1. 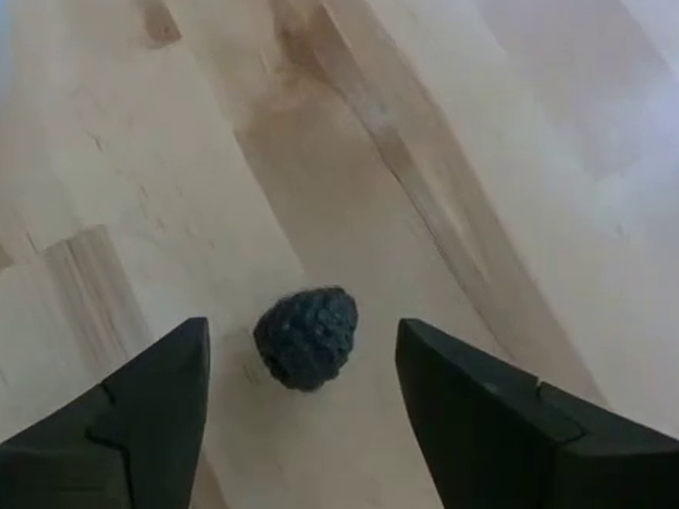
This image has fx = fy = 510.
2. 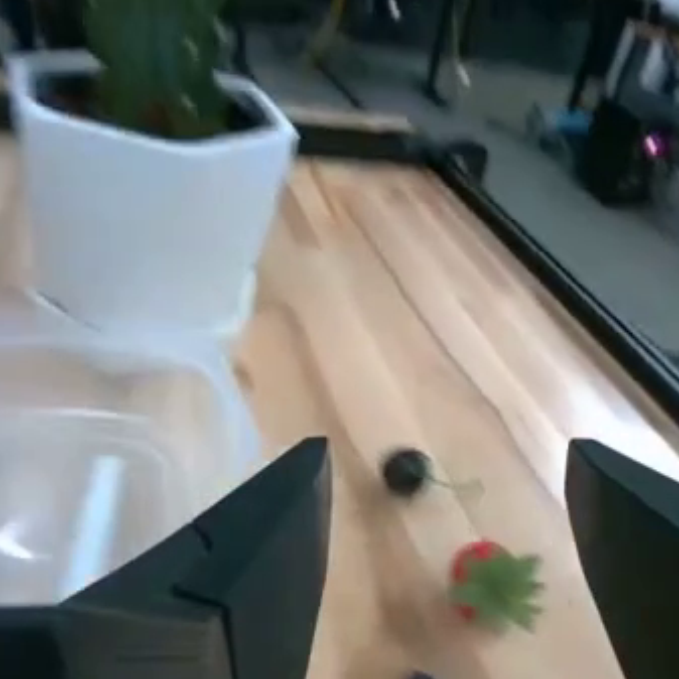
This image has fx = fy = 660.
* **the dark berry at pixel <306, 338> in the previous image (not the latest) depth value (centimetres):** 12.1
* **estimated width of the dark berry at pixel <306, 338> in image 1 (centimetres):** 2.6
